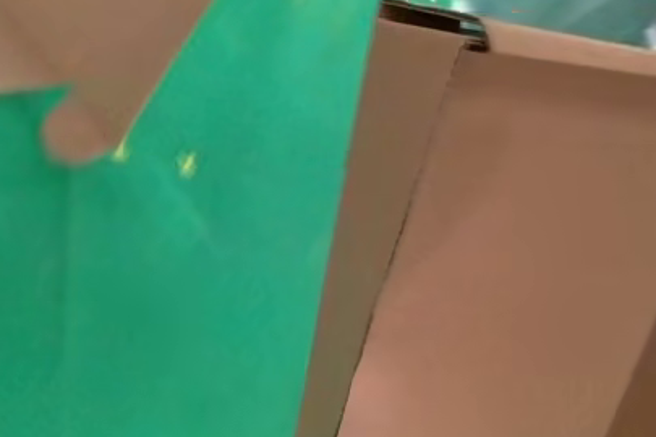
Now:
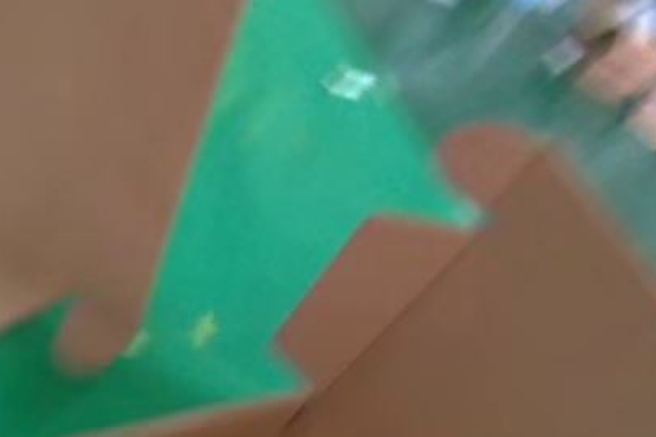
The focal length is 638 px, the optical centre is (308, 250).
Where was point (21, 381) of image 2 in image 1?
out of view
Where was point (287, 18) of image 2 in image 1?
out of view
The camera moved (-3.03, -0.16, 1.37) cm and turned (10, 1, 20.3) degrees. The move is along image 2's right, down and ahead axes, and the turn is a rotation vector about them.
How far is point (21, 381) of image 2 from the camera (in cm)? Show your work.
Match in image 1: out of view, so can't triangulate
Depth by eye ≈ 40.4 cm
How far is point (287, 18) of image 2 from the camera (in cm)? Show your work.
Match in image 1: out of view, so can't triangulate
Depth by eye ≈ 95.2 cm
